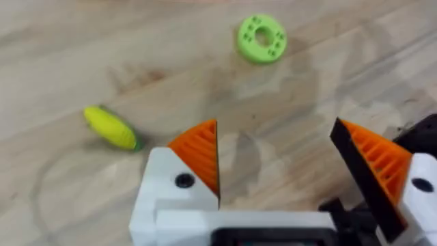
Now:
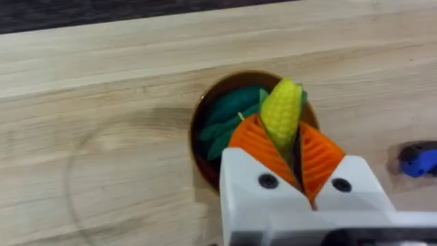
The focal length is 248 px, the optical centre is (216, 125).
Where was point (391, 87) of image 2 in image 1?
out of view
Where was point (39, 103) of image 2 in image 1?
out of view
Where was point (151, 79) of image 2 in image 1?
out of view
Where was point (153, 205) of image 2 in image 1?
[46, 16]
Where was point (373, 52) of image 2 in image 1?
out of view
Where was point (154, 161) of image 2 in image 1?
out of view
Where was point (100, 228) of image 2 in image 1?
out of view
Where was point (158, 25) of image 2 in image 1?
out of view
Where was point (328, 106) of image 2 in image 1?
out of view
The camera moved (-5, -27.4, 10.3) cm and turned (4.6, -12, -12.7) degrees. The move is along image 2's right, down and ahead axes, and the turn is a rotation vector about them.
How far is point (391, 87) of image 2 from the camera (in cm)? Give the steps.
In image 1: out of view, so can't triangulate
Depth ≈ 39.7 cm
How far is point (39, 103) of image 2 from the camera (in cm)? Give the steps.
In image 1: out of view, so can't triangulate
Depth ≈ 32.9 cm
